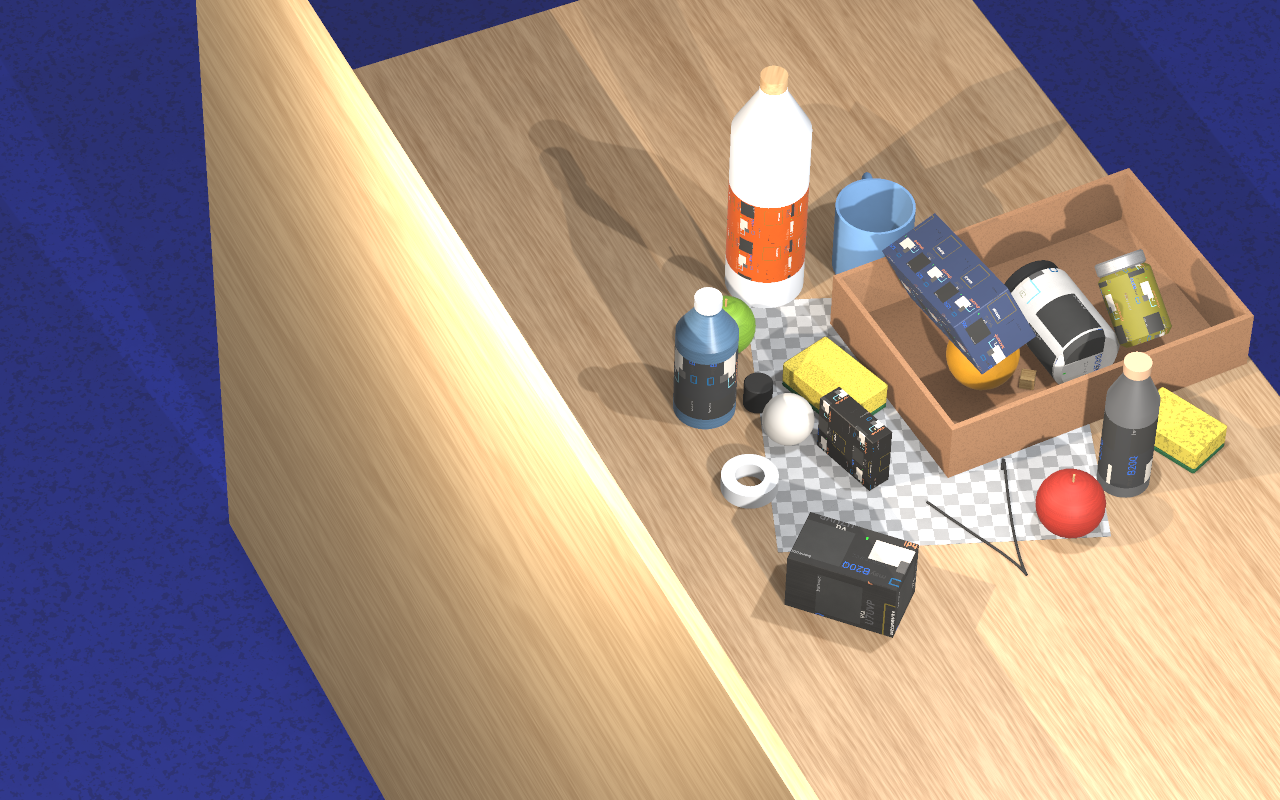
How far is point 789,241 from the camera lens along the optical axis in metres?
5.431

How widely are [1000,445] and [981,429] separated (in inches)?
1.83

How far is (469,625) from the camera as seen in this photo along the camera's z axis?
17.510 feet

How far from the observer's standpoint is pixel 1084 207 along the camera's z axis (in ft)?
18.214

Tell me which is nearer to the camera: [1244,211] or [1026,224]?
[1026,224]

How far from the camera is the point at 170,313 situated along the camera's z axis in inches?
254.90

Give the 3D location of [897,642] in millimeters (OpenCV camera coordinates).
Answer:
(268, 253, 5164)

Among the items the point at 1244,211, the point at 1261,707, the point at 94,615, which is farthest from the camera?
the point at 1244,211

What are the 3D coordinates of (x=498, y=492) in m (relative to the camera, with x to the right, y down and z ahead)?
(-0.145, 0.095, 5.079)

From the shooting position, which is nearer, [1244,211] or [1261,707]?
[1261,707]

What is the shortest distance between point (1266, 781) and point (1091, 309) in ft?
2.024

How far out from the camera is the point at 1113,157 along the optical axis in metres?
6.708

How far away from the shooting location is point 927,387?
5.413 m

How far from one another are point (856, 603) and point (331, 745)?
104.0 cm

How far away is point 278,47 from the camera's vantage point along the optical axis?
17.475 feet

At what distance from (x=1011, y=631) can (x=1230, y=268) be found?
150.2 centimetres

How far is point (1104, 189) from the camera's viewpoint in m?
5.547
